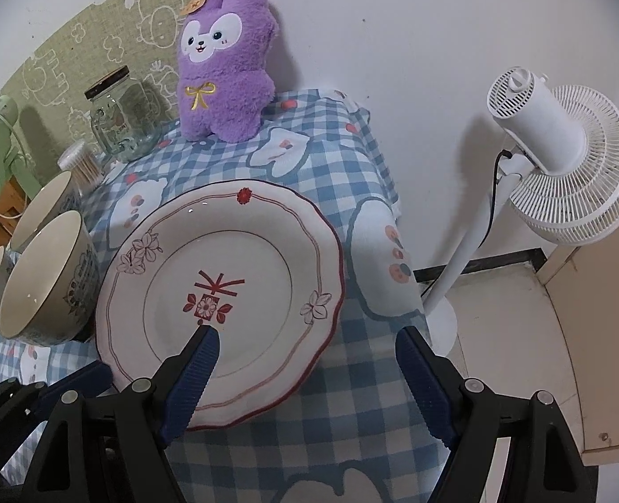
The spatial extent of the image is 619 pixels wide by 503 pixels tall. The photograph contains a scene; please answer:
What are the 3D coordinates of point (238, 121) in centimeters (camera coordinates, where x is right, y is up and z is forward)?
(-8.2, 15.2, 28.5)

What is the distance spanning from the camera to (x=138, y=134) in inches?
12.16

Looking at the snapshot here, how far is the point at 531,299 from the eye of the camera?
2.702ft

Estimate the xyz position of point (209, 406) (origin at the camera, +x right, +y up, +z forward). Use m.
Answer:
(-0.050, -0.077, 0.115)

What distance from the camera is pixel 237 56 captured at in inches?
9.32

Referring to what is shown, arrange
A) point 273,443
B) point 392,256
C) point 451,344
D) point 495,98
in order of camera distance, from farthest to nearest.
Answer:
point 451,344, point 495,98, point 392,256, point 273,443

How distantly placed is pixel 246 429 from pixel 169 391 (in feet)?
0.271

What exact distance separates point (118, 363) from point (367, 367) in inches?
6.06

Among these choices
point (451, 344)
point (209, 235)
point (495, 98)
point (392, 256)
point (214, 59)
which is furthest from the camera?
point (451, 344)

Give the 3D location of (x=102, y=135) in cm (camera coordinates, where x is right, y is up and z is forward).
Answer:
(-28.8, 16.4, 27.4)

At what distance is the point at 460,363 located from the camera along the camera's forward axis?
75.9 centimetres

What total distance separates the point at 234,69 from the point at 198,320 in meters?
0.259

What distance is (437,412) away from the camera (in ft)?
0.224

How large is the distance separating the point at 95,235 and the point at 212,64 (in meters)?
0.234

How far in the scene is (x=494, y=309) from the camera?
33.07 inches

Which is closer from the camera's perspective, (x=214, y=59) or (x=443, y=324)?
(x=214, y=59)

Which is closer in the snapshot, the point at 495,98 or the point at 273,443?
the point at 273,443

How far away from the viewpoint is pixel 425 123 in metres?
0.434

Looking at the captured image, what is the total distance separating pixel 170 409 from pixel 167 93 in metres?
0.452

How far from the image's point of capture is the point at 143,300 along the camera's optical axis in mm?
178

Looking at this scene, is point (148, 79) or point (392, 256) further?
point (148, 79)

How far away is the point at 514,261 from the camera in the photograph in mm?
905

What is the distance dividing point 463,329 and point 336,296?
0.903 meters
